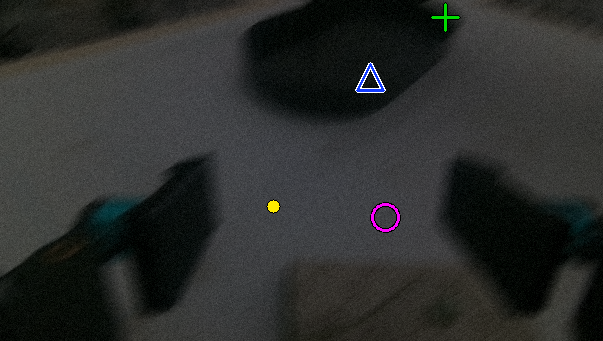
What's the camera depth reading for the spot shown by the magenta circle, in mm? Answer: 198 mm.
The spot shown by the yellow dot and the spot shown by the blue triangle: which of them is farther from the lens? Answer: The spot shown by the blue triangle.
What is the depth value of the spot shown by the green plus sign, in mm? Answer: 393 mm.
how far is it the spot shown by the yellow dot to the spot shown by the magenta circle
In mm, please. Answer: 71 mm.
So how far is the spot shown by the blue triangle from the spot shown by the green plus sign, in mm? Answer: 166 mm.
